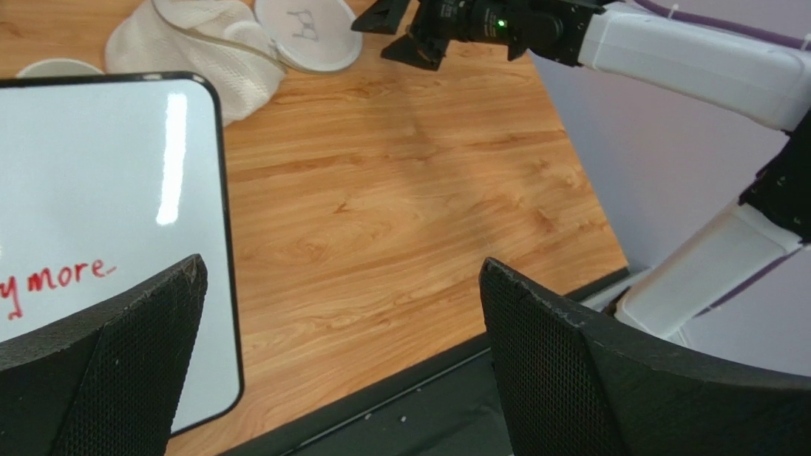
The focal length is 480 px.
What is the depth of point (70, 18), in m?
0.521
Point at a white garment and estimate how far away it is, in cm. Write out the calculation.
Position in the image: (191, 32)
Endpoints: (130, 16), (279, 85)
Span in pixels = sqrt((279 - 130)**2 + (85 - 16)**2) = 164 px
Physical span ~ 17.7 cm
Distance from the camera = focal length * physical span / span in pixels = 480 * 17.7 / 164 = 51.8 cm
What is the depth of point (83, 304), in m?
0.336
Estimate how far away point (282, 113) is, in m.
0.604
